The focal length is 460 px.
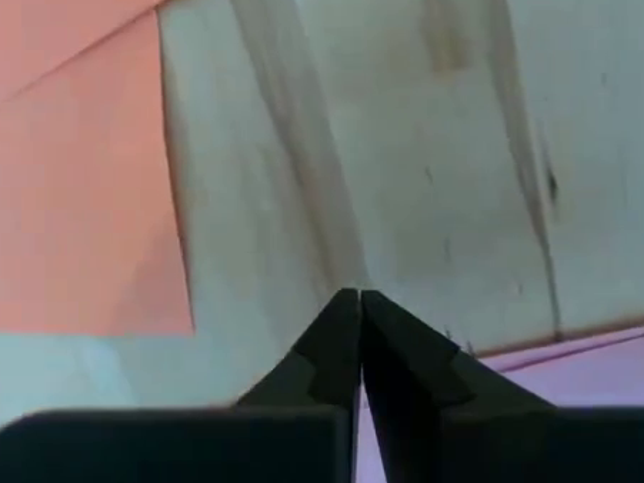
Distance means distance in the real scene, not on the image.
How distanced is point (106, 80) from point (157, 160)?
0.021m

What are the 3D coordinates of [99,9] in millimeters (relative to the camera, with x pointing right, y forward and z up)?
(-49, 101, 51)

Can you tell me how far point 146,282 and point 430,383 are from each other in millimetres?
83

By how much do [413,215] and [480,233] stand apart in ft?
0.054

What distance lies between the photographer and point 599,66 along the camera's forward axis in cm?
9.7

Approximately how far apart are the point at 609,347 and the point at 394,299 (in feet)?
0.177

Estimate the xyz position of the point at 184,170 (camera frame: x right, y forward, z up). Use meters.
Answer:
(-0.033, 0.110, 0.017)

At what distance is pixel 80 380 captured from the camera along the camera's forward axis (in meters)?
0.130

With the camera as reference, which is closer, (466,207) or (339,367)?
(339,367)

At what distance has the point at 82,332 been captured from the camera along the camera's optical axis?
126 millimetres

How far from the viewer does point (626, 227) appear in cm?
10.6

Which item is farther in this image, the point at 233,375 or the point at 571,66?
the point at 233,375

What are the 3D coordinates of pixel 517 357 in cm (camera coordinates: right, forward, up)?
(4.9, 11.7, -2.9)

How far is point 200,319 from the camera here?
121 mm

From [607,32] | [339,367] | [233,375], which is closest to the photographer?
[339,367]

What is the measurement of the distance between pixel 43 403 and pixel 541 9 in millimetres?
163

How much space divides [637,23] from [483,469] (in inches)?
3.76

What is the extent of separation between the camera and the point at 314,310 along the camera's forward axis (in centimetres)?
11.8

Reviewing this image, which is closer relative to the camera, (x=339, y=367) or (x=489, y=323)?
(x=339, y=367)

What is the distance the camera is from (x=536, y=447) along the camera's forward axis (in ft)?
0.123

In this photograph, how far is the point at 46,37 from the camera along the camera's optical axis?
0.104 metres

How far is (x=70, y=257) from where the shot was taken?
0.119m

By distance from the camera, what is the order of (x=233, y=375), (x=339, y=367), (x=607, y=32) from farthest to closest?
(x=233, y=375), (x=607, y=32), (x=339, y=367)
